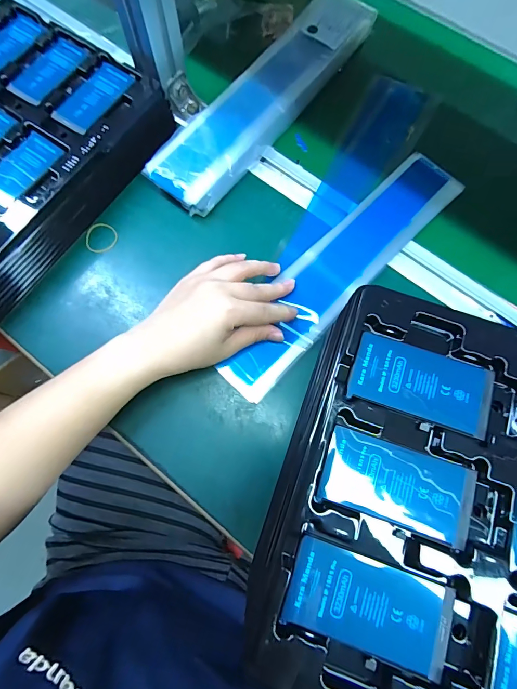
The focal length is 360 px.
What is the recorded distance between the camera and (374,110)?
0.425 metres

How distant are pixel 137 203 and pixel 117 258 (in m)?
0.067

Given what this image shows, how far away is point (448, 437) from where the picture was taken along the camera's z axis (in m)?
0.209

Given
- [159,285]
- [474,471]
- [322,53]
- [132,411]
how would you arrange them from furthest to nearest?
[322,53] > [159,285] > [132,411] > [474,471]

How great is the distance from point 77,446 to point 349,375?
235 mm

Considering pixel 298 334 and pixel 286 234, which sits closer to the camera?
pixel 298 334

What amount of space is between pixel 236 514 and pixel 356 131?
429 millimetres

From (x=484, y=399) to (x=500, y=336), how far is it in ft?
0.133

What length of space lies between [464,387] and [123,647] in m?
0.247

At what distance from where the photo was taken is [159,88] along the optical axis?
0.371 m

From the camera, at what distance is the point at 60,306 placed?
362 millimetres

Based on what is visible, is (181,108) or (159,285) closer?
(159,285)

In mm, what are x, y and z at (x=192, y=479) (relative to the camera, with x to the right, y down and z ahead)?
(-59, 121, 322)

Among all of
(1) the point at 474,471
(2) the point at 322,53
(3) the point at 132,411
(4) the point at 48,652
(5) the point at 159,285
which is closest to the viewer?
(4) the point at 48,652

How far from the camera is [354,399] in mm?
222

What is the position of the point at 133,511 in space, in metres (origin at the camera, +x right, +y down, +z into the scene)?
(-0.143, 0.190, 0.412)

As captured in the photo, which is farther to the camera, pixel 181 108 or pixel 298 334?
pixel 181 108

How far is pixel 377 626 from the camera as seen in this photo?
0.620 ft

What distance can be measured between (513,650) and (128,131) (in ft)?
1.623

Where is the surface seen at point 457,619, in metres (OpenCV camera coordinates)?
(0.107, 0.148, 0.194)

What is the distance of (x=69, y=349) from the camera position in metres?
0.356

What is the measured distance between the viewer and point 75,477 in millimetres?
419

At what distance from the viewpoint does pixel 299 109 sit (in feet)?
1.355
